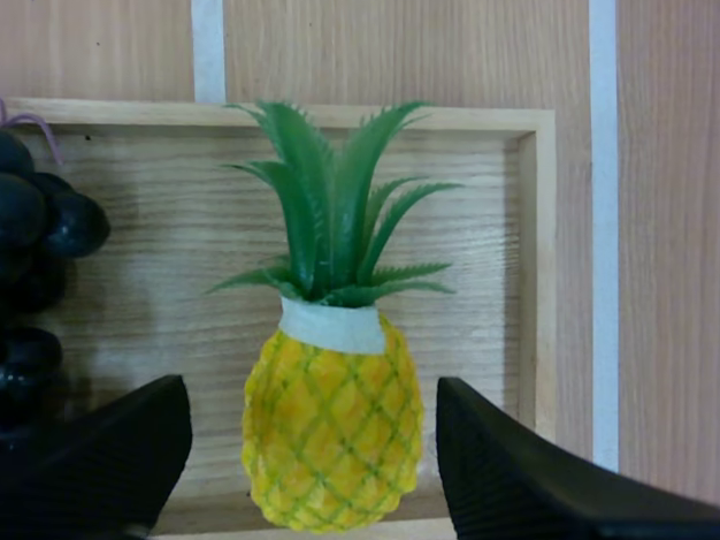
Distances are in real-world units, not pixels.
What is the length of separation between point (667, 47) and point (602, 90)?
0.114 feet

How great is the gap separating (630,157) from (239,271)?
172 millimetres

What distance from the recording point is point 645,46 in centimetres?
18.9

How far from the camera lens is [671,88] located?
0.625 ft

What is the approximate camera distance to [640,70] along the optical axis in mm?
189

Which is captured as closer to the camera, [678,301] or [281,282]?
[281,282]

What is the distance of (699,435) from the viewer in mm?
199

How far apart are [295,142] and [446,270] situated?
0.091 metres

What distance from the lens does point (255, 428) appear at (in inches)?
4.99

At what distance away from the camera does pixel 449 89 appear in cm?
18.4

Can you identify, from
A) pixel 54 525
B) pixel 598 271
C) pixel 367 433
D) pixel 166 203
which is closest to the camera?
pixel 54 525

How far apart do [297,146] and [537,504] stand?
0.089m

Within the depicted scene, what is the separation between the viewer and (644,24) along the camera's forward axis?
0.618ft

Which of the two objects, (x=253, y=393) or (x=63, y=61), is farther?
(x=63, y=61)

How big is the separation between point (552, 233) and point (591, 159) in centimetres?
5.0

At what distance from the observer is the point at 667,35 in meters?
0.189

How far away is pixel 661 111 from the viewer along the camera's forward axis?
19.1 centimetres

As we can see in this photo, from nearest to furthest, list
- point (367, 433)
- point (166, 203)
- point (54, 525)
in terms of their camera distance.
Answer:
point (54, 525) → point (367, 433) → point (166, 203)

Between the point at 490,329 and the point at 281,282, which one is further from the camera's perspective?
the point at 490,329

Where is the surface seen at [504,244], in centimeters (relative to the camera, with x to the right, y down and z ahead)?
(5.8, -1.0, 17.9)

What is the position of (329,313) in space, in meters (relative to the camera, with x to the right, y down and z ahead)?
(-0.008, 0.012, 0.118)

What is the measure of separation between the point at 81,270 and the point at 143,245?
0.025 m

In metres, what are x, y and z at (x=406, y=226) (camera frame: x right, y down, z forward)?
(0.018, -0.017, 0.176)
